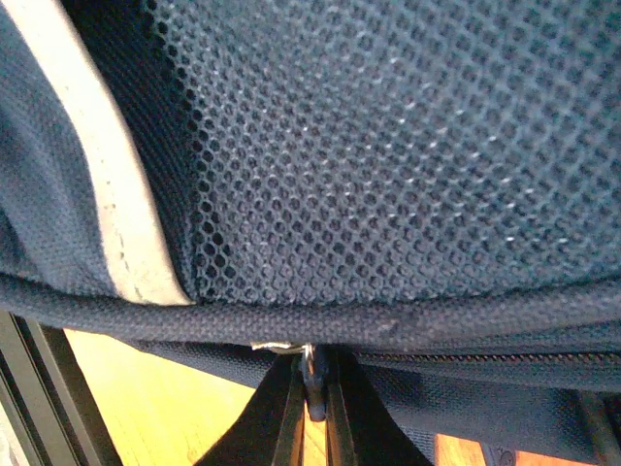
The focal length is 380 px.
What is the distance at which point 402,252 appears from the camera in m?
0.066

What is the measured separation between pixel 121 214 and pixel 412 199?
0.052 metres

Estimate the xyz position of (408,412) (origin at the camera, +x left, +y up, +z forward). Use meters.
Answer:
(-0.029, -0.055, 0.115)

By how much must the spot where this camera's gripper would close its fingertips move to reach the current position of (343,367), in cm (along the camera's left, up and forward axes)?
(-0.6, 0.6, -1.8)

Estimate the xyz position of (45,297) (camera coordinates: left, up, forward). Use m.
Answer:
(0.054, -0.013, 0.076)

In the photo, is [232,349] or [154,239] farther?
[232,349]

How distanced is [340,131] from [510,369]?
0.195 ft

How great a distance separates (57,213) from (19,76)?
0.085 ft

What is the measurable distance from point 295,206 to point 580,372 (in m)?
0.064

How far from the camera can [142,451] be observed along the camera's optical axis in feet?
0.656

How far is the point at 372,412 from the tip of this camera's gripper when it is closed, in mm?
36

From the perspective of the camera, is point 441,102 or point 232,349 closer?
point 441,102

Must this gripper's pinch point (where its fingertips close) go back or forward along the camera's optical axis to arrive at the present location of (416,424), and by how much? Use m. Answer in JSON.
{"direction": "forward", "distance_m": 0.022}

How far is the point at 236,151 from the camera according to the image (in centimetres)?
7.1

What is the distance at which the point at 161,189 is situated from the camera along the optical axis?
7.0 cm

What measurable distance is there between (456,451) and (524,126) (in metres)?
0.139

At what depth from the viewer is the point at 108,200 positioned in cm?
6.9

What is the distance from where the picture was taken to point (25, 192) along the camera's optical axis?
74mm

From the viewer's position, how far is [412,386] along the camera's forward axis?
113mm

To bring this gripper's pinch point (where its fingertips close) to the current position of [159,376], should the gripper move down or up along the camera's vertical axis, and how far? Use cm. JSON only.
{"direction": "down", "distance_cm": 3.7}

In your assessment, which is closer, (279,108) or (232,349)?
(279,108)

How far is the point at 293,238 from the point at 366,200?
15mm

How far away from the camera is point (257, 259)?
2.80 inches

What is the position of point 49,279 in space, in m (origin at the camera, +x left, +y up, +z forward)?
(0.053, -0.009, 0.076)

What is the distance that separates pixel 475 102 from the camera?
0.060 metres
